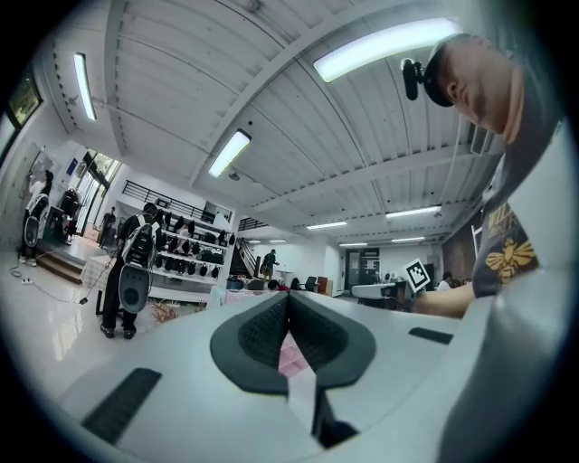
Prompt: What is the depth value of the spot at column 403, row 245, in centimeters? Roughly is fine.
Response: 433 cm

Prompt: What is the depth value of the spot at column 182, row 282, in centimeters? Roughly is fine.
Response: 280 cm

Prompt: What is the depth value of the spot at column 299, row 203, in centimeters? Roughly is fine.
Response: 350 cm

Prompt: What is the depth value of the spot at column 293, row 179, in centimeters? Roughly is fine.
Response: 259 cm

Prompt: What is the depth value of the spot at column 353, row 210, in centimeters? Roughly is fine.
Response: 345 cm

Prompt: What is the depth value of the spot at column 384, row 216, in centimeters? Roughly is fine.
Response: 333 cm

